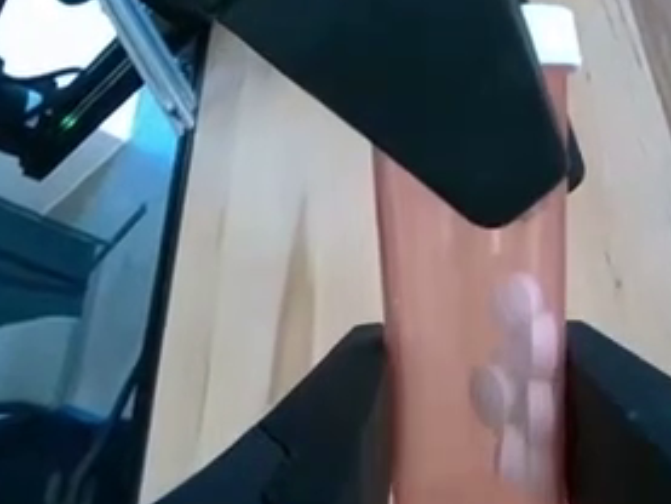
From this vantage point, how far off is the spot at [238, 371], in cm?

Looks like 40 centimeters.

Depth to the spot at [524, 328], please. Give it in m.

It's about 0.09 meters away.

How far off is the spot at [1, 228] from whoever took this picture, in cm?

The depth is 266 centimeters.

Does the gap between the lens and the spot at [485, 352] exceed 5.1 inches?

No

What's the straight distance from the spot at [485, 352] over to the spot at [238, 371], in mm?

Best guess: 320 millimeters.

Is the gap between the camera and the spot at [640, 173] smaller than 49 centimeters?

Yes

